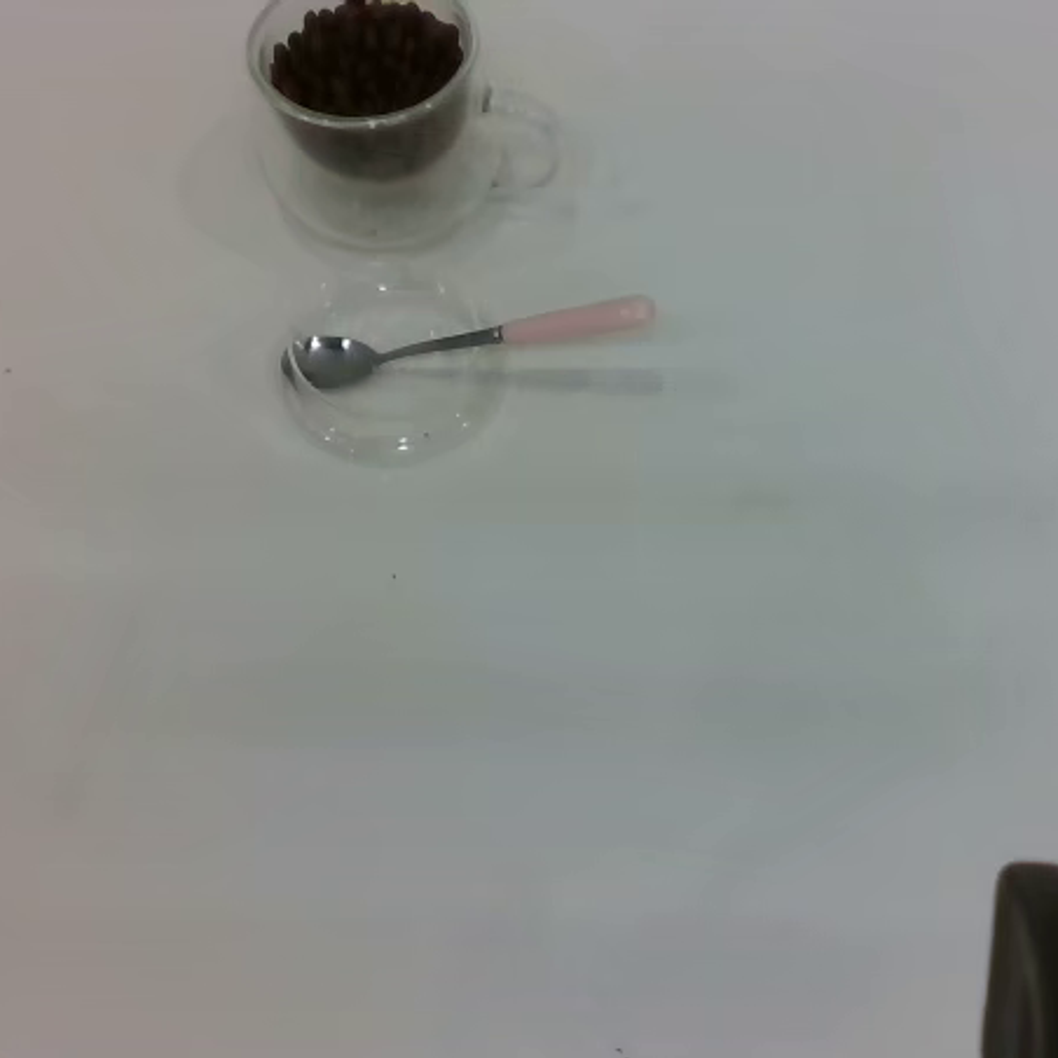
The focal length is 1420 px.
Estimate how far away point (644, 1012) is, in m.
0.452
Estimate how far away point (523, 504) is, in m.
0.542
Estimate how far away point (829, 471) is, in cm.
55.0
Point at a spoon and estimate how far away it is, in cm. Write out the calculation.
Location: (328, 361)
Opposite edges: (296, 367), (649, 321)
Apparent span = √((649 - 296)² + (367 - 321)²) = 356 px
True span ≈ 14.1 cm
Depth = focal length × true span / apparent span = 1420 × 14.1 / 356 = 56.2 cm
